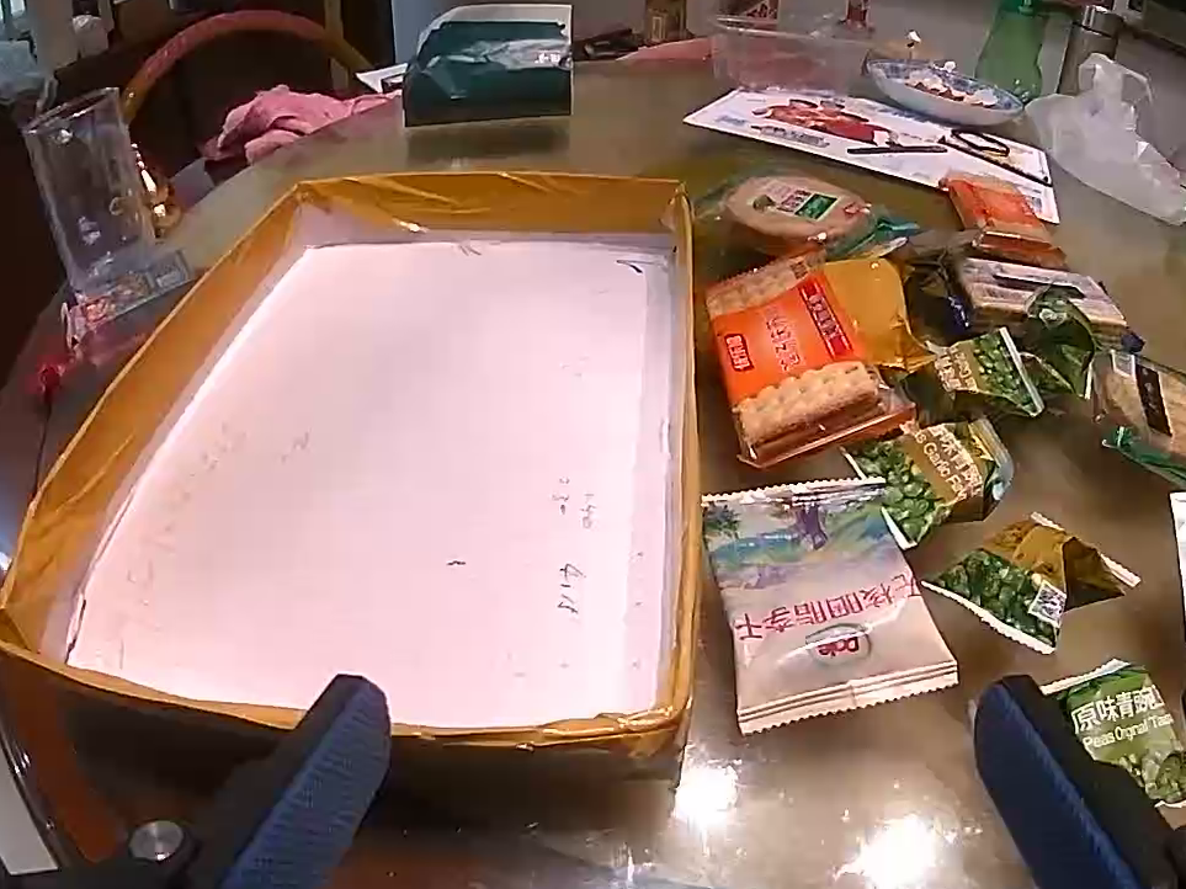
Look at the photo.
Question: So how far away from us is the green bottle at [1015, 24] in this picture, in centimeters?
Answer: 77.5 cm

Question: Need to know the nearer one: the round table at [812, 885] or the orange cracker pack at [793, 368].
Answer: the round table

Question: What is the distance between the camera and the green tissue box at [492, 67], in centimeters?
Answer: 53.7 cm

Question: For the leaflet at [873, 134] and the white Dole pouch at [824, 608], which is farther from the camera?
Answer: the leaflet

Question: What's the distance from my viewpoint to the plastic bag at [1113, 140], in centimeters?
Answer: 54.8 cm

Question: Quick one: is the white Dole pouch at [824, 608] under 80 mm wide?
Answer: yes

